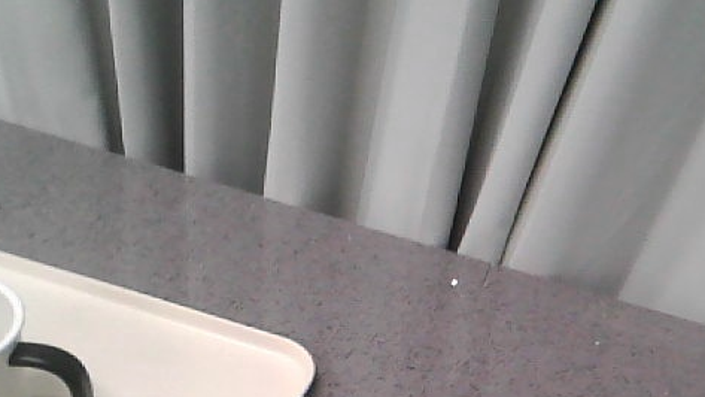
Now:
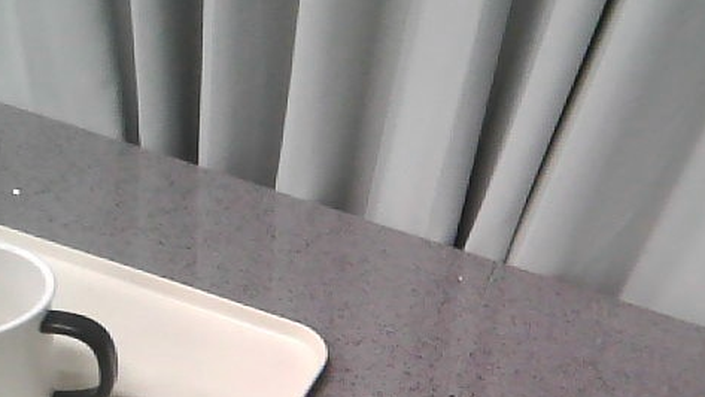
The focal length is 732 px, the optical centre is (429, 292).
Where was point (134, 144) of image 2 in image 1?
[118, 153]
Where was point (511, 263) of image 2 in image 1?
[507, 265]
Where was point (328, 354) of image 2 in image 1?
[316, 369]
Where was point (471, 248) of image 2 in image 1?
[465, 251]
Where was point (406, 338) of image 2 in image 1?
[397, 348]
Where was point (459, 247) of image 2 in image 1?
[453, 249]
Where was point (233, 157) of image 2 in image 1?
[219, 164]
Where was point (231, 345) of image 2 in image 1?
[216, 363]
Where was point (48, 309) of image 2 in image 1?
[17, 341]
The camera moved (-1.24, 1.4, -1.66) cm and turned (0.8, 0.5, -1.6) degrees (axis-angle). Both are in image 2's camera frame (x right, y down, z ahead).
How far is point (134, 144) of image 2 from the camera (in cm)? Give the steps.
In image 1: (118, 153)
Lens distortion: small
With the camera's turn undone = (118, 153) rotated by (-0.8, -0.5, 1.6) degrees = (115, 154)
Shift in x = 115 - 134 = -19 px
Pixels from centre = 115 - 429 = -314 px
Depth = (focal length * move right - pixels from centre * move ahead) / shift = (732 * (-1.24) - (-314) * (-1.66)) / (-19) = (-907.68 - 521.24) / (-19) = -1428.92 / (-19) = 75.2 cm
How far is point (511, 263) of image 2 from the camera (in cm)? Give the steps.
In image 1: (507, 265)
Lens distortion: small
With the camera's turn undone = (507, 265) rotated by (-0.8, -0.5, 1.6) degrees = (501, 277)
Shift in y = 277 - 263 = 14 px
Pixels from centre = 277 - 292 = -15 px
Depth = (focal length * move down - pixels from centre * move ahead) / shift = (732 * 1.4 - (-15) * (-1.66)) / 14 = (1024.8 - 24.9) / 14 = 999.9 / 14 = 71.4 cm
